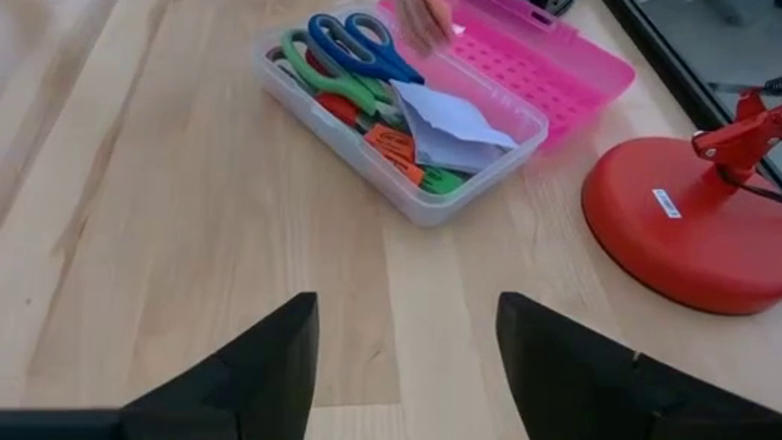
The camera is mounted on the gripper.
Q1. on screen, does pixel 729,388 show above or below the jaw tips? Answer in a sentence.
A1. In the photo, pixel 729,388 is below the jaw tips.

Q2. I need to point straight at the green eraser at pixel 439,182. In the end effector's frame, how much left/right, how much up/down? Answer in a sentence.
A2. Aligning the claw with the green eraser at pixel 439,182 in the gripper's own frame takes 4.0 centimetres right and 2.7 centimetres down.

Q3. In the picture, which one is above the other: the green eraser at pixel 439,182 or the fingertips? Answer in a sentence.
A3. The green eraser at pixel 439,182 appears above the fingertips in the picture.

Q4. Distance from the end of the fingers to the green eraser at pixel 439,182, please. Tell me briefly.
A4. About 21.2 centimetres from the green eraser at pixel 439,182.

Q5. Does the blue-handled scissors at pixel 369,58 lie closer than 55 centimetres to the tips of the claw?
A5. yes

